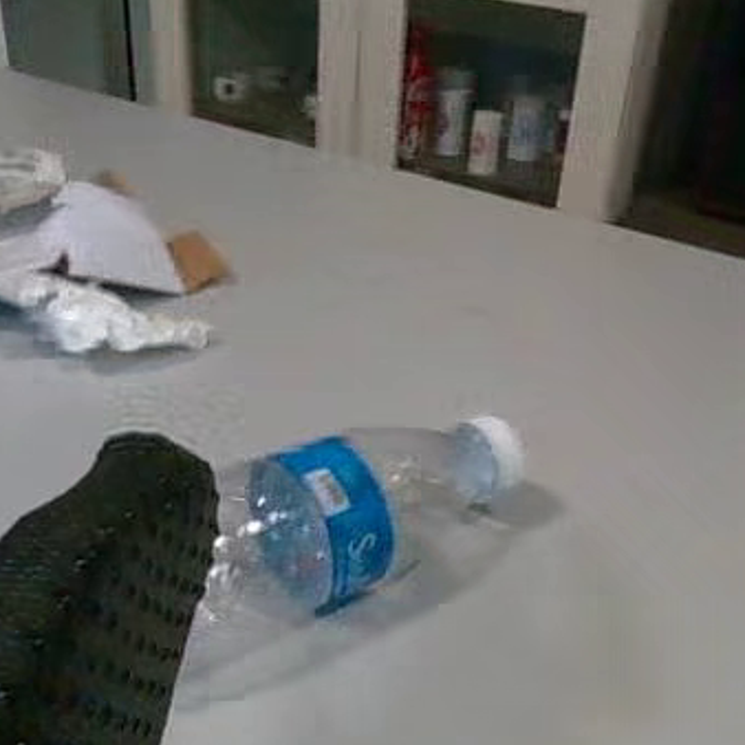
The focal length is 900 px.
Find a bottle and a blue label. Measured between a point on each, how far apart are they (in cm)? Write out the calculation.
Bottle: pixel (327, 519), depth ≈ 26.3 cm
Blue label: pixel (336, 474), depth ≈ 27.1 cm
Difference across the image ≈ 1.2 cm
Depth difference = 27.1 - 26.3 = 0.8 cm
Straight-line distance = √(difference across the image² + depth difference²) = √(1.2² + 0.8²) = 1.4 cm
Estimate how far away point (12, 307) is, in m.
0.45
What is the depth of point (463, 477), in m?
0.32
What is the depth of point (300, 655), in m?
0.27
